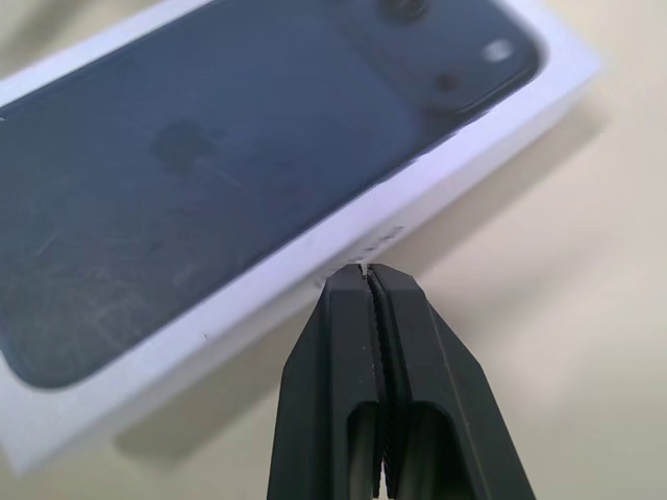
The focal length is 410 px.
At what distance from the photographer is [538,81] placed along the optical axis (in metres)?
0.102

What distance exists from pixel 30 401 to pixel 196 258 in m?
0.045

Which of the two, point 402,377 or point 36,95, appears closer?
point 402,377

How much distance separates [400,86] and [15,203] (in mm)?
98

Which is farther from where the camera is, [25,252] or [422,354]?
[25,252]

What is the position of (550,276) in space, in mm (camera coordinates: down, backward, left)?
(8, -117, -64)

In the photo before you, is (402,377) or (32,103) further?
(32,103)

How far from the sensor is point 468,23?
11.0 centimetres

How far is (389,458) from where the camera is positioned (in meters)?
0.065

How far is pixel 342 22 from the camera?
108 millimetres

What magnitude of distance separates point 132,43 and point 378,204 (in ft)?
0.261

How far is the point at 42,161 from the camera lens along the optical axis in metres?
0.099

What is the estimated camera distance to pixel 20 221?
97 millimetres

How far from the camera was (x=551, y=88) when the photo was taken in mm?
102

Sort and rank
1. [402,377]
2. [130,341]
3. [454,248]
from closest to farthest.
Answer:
[402,377] < [130,341] < [454,248]

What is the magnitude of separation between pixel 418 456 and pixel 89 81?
0.377ft

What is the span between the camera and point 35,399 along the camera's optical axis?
0.279 feet

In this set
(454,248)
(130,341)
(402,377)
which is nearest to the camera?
(402,377)

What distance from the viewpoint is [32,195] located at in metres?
0.097

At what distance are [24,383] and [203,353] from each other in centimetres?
3.8

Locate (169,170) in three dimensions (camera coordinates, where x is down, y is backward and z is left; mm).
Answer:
(-19, -96, 37)

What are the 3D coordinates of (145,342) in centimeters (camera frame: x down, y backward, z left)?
(2.0, -8.7, 3.9)
